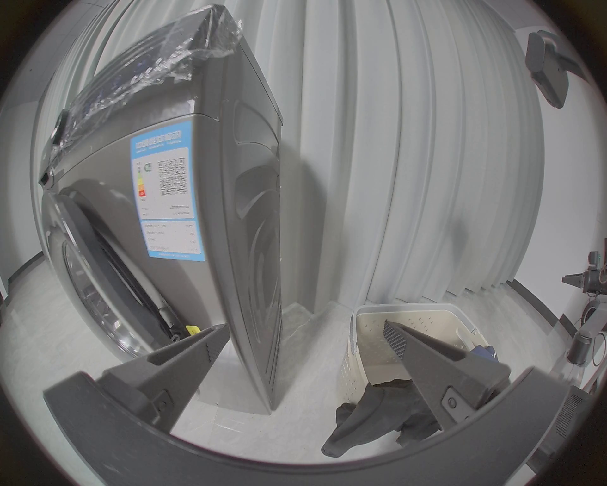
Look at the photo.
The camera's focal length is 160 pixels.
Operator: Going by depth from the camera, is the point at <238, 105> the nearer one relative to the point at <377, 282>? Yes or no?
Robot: yes
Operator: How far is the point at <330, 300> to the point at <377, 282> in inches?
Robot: 10.7in
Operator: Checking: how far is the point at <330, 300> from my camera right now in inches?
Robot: 35.1in
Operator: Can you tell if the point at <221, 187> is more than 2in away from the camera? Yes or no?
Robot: yes
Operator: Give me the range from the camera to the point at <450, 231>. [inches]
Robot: 28.3in
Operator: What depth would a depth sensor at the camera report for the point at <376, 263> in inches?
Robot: 29.1in
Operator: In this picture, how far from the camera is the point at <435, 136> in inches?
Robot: 21.5in
